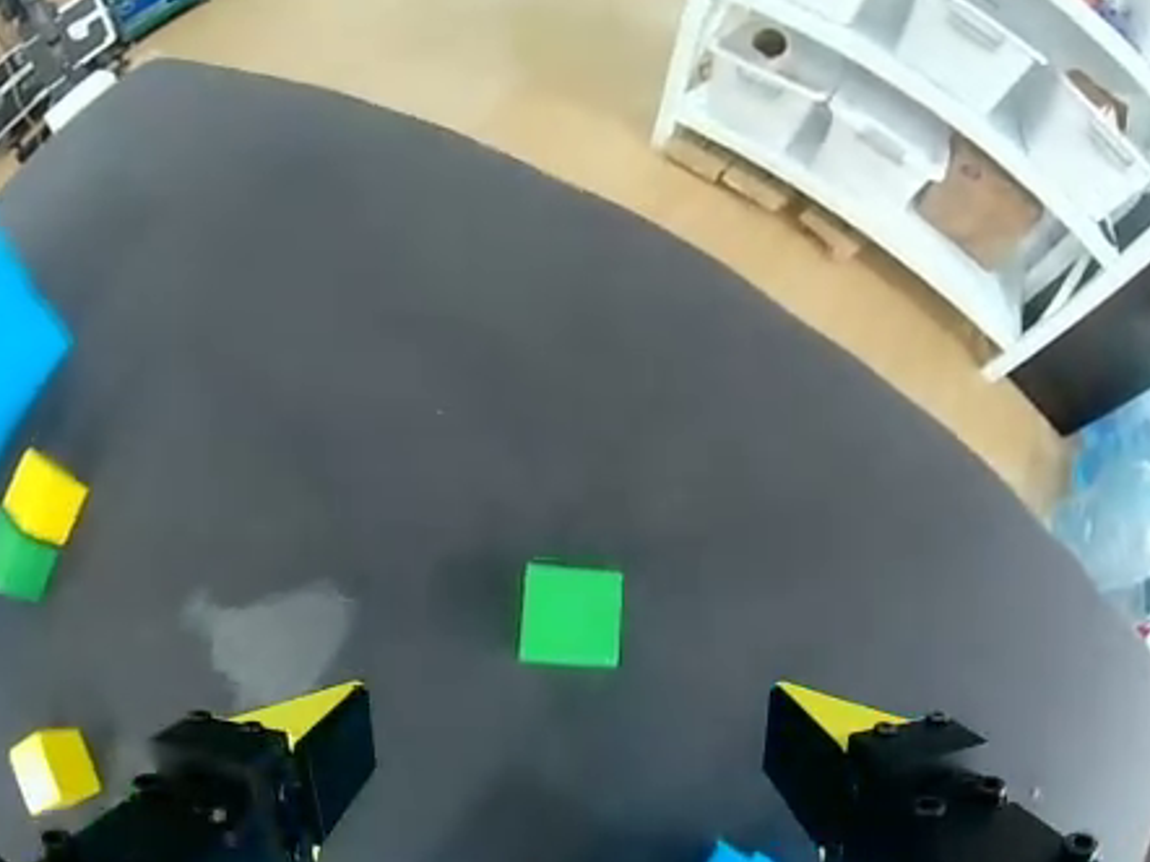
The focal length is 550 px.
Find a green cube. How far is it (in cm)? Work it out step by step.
Pixel: (573, 613)
Endpoints: (567, 668), (575, 567)
Size in the image = √((575 - 567)² + (668 - 567)²) = 101 px
Physical size ≈ 3.0 cm
Depth = focal length × physical size / size in the image = 550 × 3.0 / 101 = 16.3 cm
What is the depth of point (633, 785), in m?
0.174
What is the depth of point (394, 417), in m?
0.204
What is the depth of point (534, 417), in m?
0.209
